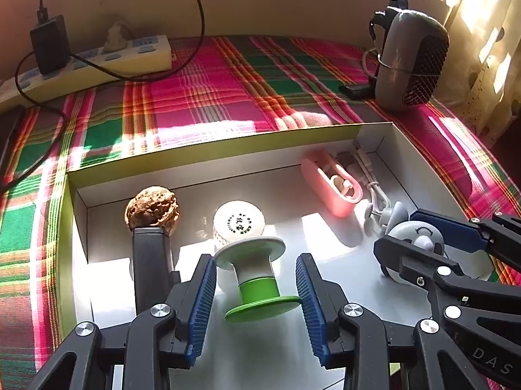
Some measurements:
Q1. How far does the camera sit from the white power strip?
a) 248 mm
b) 514 mm
A1. a

Q2. How far does the camera sit from the plaid cloth?
a) 582 mm
b) 265 mm
A2. b

Q3. How far does the camera sit from the pink case?
a) 287 mm
b) 161 mm
c) 512 mm
A3. b

